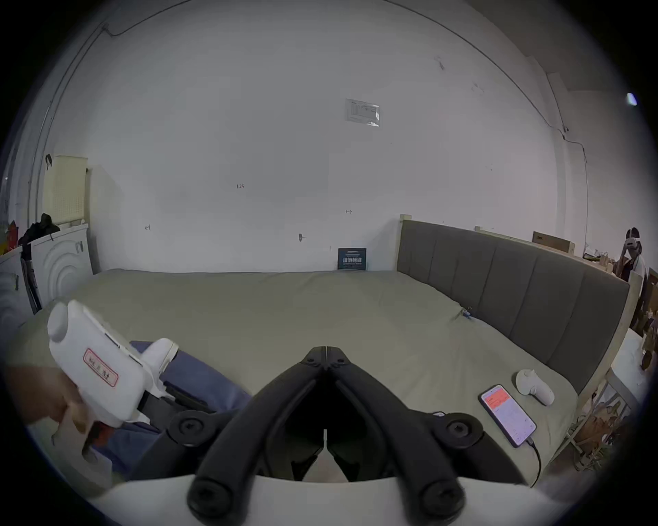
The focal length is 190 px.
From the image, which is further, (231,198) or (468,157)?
(468,157)

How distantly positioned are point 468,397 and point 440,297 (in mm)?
445

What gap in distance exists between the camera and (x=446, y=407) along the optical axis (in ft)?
0.859

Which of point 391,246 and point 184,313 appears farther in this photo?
point 391,246

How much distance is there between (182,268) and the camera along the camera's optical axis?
0.948m

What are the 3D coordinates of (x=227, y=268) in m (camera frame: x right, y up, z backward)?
(-0.579, -0.029, -1.016)

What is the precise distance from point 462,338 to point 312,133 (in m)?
1.143

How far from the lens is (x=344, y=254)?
1.145 metres

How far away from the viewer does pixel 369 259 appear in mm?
1192

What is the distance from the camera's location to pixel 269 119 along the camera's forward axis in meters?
0.843

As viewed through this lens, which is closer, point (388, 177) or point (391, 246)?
point (388, 177)

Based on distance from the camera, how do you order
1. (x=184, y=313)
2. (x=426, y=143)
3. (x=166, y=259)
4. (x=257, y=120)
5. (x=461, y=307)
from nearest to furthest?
1. (x=184, y=313)
2. (x=461, y=307)
3. (x=257, y=120)
4. (x=166, y=259)
5. (x=426, y=143)

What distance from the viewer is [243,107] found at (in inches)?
30.85

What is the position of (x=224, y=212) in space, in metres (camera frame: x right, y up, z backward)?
(-0.566, 0.278, -0.934)

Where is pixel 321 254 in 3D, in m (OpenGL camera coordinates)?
(-0.042, 0.052, -1.121)

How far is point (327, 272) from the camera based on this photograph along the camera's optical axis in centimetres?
106.1

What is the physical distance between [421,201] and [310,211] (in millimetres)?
742

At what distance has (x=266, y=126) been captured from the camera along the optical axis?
852mm

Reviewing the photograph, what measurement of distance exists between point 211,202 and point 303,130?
637 mm

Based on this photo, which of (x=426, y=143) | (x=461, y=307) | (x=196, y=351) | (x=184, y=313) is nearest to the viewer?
(x=196, y=351)

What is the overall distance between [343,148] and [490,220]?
58.48 inches

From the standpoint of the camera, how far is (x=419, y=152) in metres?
1.072

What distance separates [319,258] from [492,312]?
0.895 m
